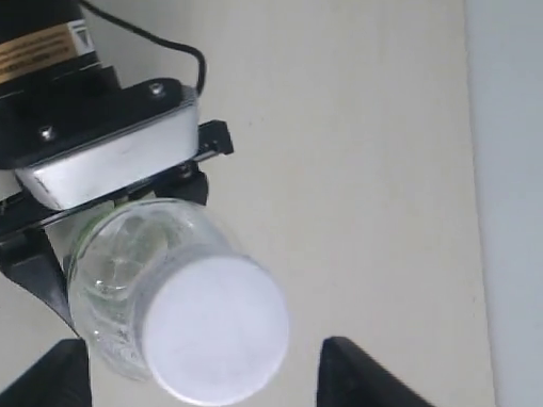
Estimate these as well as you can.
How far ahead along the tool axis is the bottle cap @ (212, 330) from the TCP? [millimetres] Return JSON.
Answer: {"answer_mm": 12}
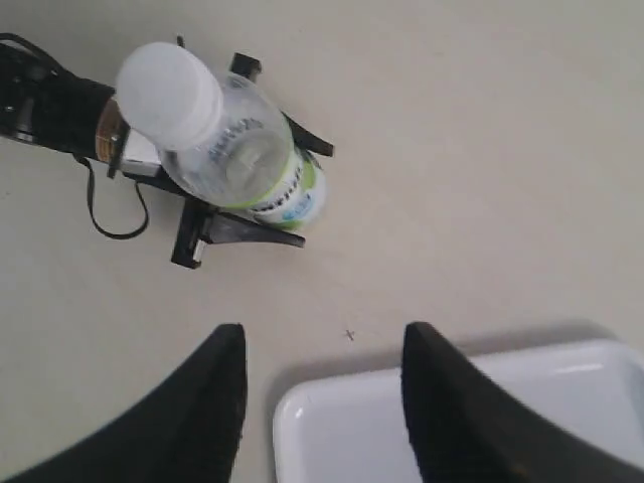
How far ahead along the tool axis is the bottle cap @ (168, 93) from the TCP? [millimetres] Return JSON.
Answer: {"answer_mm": 109}
